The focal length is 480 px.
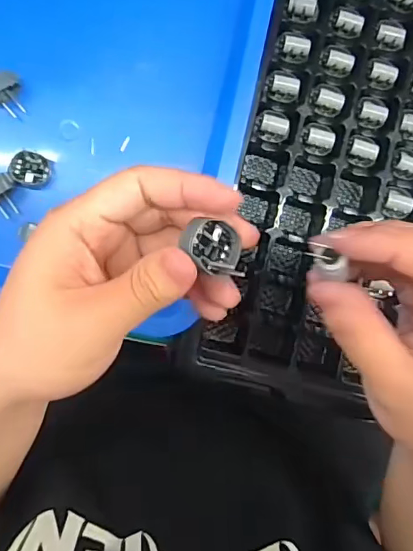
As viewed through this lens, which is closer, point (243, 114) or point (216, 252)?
point (216, 252)

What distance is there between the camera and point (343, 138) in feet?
1.190

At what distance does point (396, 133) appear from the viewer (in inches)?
14.38

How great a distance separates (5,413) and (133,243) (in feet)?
0.338

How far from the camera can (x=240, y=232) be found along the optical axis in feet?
0.728

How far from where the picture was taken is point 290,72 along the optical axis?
0.360m

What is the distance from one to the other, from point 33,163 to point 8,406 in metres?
0.189

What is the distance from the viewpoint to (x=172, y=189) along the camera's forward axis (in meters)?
0.213

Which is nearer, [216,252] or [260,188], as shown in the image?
[216,252]

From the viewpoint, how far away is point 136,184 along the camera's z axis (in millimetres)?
214

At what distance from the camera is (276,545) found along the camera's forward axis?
0.291 meters

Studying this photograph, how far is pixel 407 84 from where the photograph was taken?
1.194ft

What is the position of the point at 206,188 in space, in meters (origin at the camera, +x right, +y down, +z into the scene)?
(0.000, -0.040, 0.210)

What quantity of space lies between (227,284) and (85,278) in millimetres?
65

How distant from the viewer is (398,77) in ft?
1.200

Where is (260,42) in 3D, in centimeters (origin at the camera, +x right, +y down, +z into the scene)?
(4.1, -17.6, 34.0)

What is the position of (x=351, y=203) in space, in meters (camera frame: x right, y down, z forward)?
(0.120, -0.062, 0.392)

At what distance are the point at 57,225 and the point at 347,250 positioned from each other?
126 millimetres

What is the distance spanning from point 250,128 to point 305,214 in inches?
3.43

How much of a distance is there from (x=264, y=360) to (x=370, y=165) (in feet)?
0.579

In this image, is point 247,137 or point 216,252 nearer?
point 216,252
